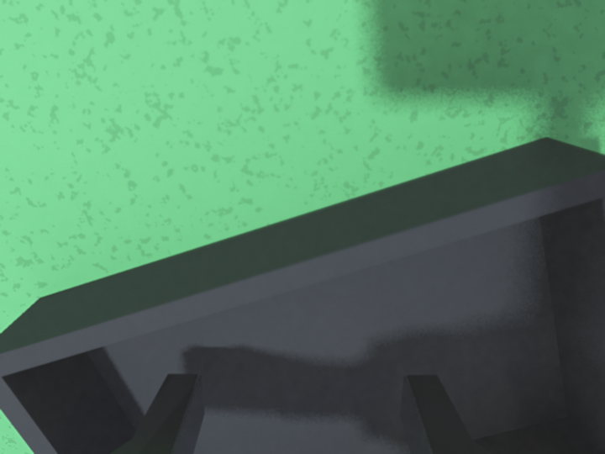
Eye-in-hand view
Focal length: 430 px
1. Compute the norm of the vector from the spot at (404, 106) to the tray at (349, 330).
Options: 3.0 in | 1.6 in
3.0 in
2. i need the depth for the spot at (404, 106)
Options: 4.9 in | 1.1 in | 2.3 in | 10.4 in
4.9 in
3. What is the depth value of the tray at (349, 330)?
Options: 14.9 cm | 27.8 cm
14.9 cm
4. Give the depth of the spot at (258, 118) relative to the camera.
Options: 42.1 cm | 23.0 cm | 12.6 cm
12.6 cm
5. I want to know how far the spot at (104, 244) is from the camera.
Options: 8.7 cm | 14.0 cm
14.0 cm
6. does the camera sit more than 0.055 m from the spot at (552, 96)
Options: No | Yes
Yes
